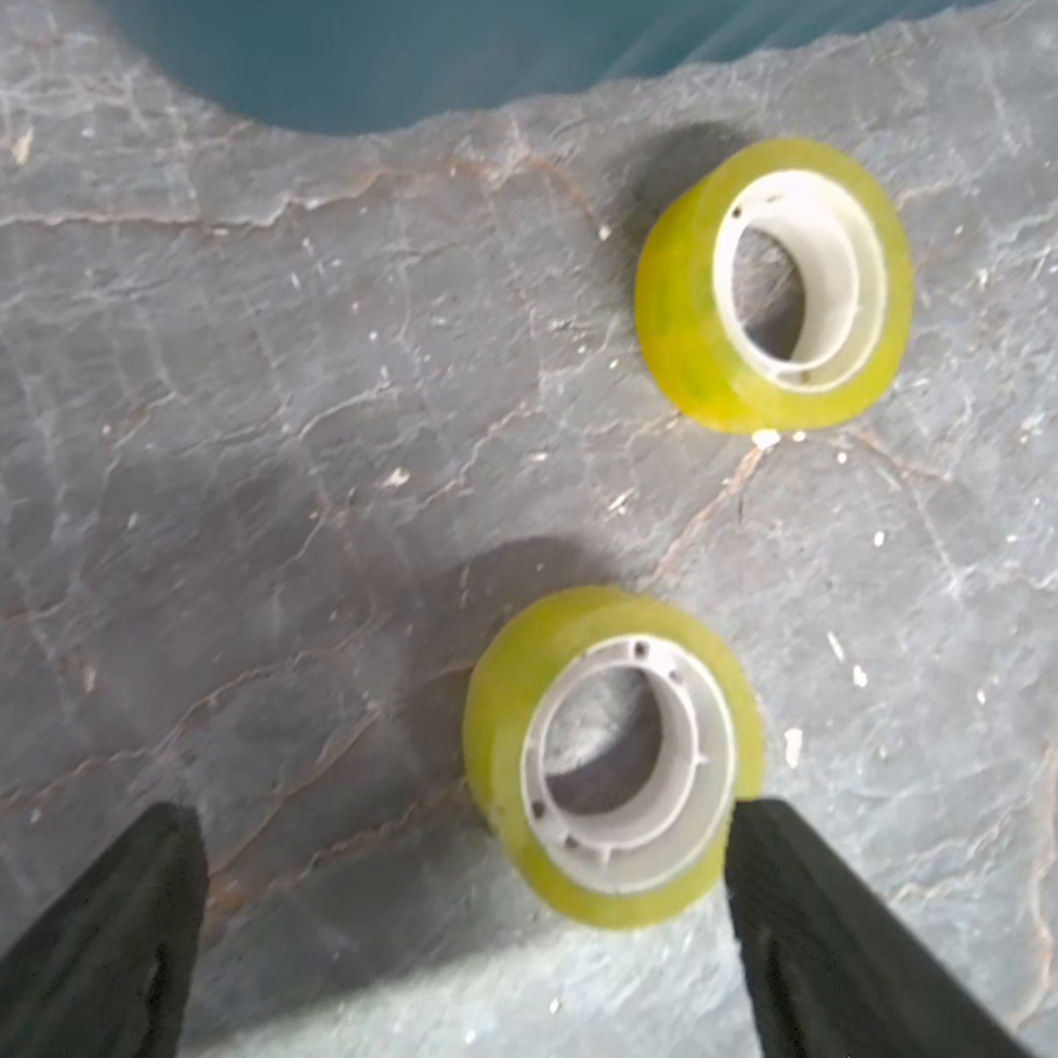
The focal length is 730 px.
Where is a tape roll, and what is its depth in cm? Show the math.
Position in the image: (627, 865)
Opposite edges: (494, 832), (739, 669)
Size in pixels = √((739 - 494)² + (832 - 669)²) = 294 px
Actual size ≈ 4.5 cm
Distance from the camera = focal length × actual size / size in pixels = 730 × 4.5 / 294 = 11.2 cm
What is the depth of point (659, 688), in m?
0.121
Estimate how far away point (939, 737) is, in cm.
14.6
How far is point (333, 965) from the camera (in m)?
0.115
